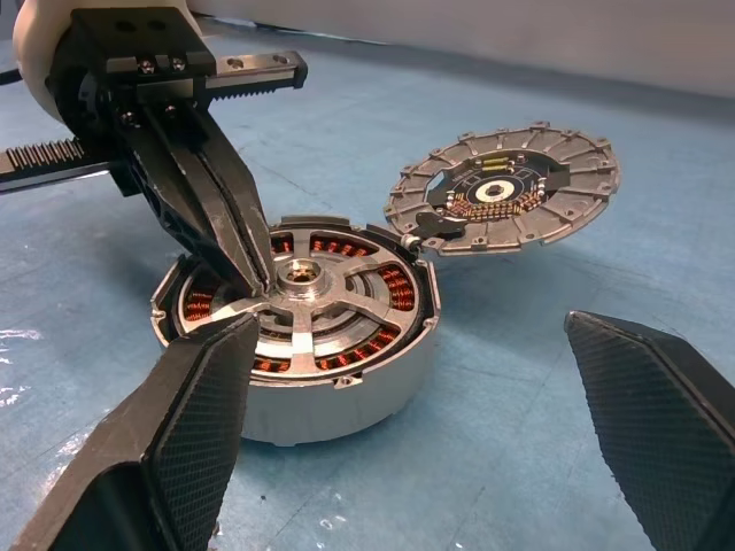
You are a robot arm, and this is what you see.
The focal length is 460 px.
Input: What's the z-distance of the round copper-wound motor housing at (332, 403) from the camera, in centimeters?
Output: Approximately 12.4 cm.
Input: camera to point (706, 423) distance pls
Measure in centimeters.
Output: Approximately 6.3 cm.
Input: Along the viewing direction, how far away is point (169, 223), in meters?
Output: Approximately 0.153 m.
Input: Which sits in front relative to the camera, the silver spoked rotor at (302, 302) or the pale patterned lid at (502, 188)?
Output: The silver spoked rotor.
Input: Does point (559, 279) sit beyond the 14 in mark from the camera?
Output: No.
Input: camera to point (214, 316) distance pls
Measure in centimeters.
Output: Approximately 14.5 cm.
